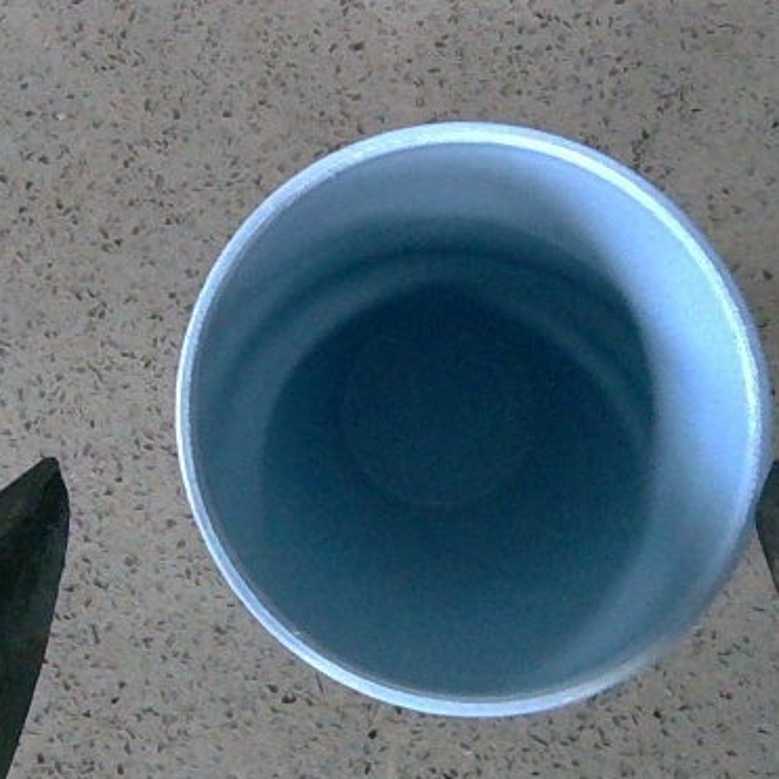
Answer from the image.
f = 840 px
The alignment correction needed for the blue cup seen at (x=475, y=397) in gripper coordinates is 29 mm right and 55 mm down.
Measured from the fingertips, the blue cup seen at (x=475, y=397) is 114 mm away.
